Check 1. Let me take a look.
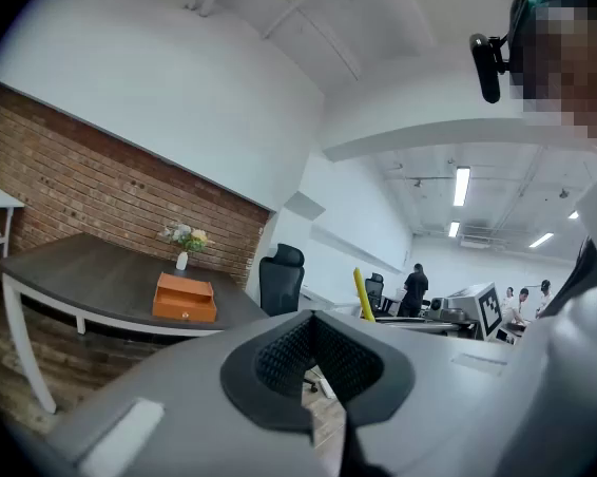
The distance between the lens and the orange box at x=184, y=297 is 0.6m.
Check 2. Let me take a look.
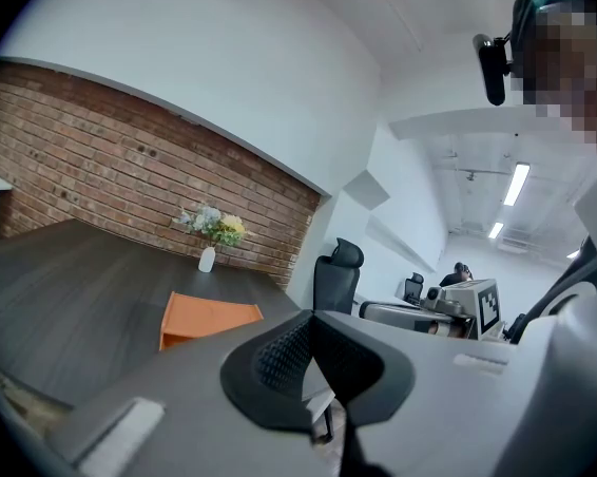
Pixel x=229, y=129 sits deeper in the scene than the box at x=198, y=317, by 0.3m.
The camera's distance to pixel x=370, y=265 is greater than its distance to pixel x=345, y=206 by 0.7m.
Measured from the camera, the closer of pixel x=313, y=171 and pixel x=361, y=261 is pixel x=313, y=171.
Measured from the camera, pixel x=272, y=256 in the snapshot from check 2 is 1.1m away.
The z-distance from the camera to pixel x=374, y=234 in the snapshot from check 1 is 2.9m.
